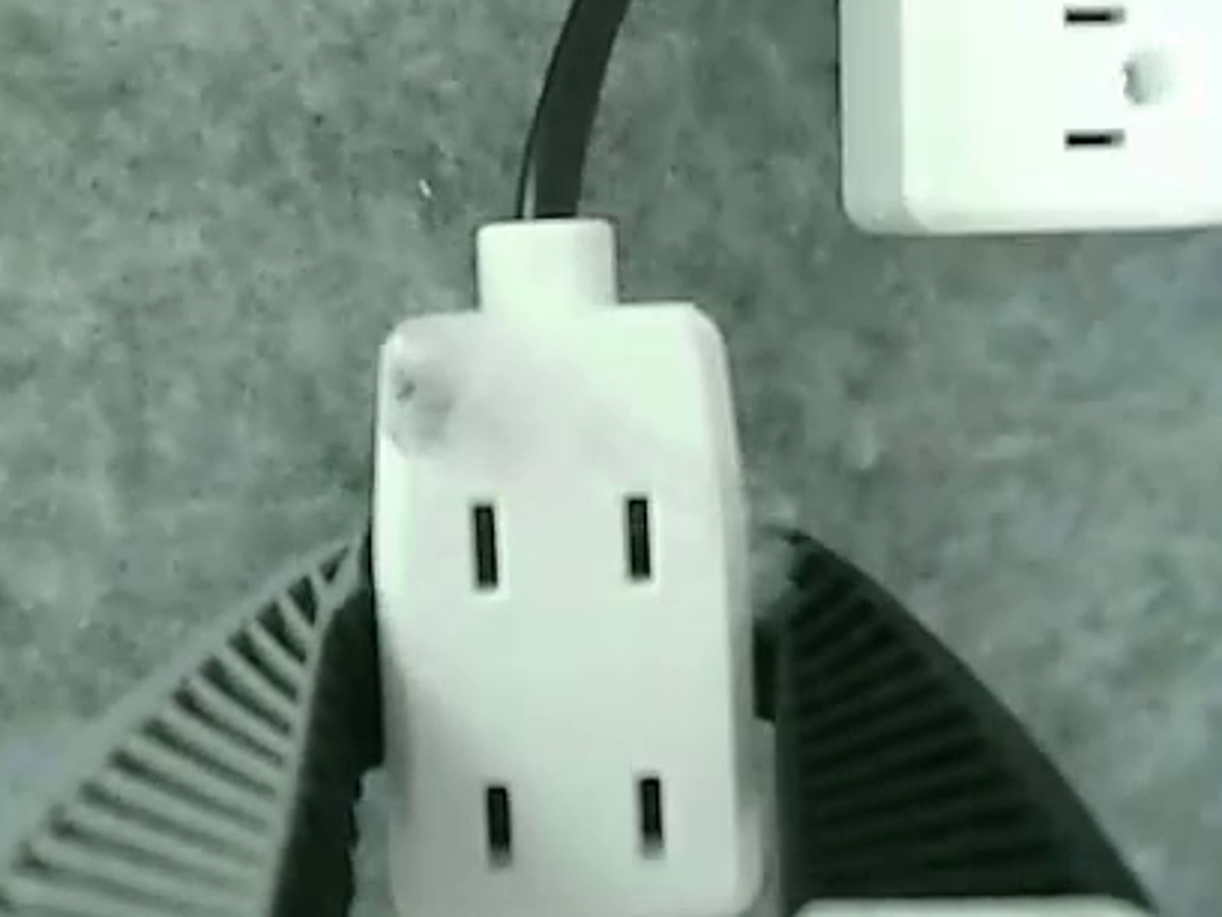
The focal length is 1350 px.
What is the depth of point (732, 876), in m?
0.104
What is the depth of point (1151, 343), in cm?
17.0
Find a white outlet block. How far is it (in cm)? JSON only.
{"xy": [561, 471], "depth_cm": 10.5}
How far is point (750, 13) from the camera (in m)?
0.153
